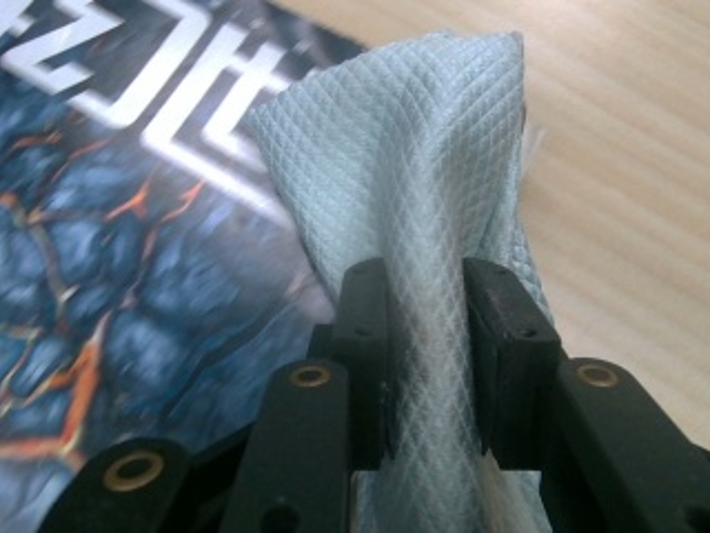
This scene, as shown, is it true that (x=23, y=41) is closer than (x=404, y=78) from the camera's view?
No

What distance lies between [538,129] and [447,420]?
99 millimetres

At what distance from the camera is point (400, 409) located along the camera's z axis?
7.7 cm

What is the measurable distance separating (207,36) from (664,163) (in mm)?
135

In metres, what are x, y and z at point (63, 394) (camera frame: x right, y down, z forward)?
(-0.064, 0.028, 0.109)

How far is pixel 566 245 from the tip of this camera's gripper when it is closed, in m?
0.048

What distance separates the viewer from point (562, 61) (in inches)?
5.74

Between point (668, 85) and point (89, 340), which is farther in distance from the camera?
point (668, 85)

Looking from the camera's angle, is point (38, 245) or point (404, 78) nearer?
point (404, 78)

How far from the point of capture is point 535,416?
0.069 m

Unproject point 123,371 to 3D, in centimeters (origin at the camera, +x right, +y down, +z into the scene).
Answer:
(-5.1, 2.4, 11.0)

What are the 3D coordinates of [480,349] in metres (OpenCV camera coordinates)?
(0.020, 0.013, 0.075)

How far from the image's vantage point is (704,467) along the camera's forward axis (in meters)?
0.048

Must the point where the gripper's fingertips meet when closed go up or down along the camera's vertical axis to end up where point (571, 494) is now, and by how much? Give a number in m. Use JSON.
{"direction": "down", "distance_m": 0.022}

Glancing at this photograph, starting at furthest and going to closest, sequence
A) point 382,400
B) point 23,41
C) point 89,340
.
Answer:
point 23,41 → point 89,340 → point 382,400

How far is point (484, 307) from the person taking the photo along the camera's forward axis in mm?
76

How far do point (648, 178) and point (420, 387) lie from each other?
0.346ft

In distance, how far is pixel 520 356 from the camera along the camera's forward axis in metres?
0.067

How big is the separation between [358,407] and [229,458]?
0.060 feet

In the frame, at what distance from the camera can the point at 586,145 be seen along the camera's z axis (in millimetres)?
138

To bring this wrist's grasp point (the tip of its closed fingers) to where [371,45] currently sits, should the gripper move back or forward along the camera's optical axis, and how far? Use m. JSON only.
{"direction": "forward", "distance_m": 0.034}

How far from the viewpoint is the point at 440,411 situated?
0.245ft

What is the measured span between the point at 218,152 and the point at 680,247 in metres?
0.127

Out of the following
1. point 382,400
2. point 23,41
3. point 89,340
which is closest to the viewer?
point 382,400

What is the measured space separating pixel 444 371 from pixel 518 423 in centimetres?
1.3

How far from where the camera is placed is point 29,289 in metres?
0.115

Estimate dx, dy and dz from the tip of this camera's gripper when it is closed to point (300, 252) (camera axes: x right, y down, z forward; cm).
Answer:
(-2.8, -1.0, 0.2)
